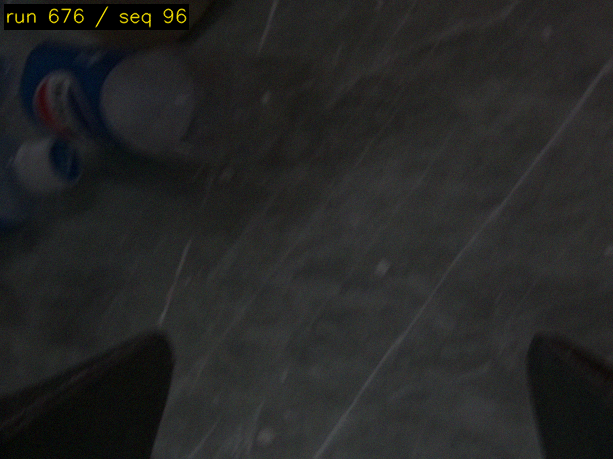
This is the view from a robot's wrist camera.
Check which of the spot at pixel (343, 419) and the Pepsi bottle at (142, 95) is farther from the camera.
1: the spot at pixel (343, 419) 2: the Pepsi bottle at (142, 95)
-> 2
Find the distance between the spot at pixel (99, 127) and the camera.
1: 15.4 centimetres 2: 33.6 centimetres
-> 2
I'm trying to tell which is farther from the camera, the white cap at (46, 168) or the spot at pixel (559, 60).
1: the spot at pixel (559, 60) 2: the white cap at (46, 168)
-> 2
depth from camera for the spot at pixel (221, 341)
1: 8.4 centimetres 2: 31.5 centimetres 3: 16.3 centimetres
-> 2
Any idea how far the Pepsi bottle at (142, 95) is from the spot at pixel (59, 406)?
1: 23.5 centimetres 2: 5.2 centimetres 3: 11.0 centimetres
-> 1
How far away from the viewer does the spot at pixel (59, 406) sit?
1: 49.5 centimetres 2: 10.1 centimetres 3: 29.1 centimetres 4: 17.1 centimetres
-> 2
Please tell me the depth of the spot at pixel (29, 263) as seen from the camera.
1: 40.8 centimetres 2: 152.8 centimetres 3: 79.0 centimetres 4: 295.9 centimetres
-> 1
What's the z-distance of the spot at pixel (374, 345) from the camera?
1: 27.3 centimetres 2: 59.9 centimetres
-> 1
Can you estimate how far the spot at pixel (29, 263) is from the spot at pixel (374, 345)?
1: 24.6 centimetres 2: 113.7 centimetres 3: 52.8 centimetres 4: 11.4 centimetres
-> 1
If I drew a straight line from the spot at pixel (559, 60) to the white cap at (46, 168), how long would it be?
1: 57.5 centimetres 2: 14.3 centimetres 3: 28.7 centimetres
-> 3
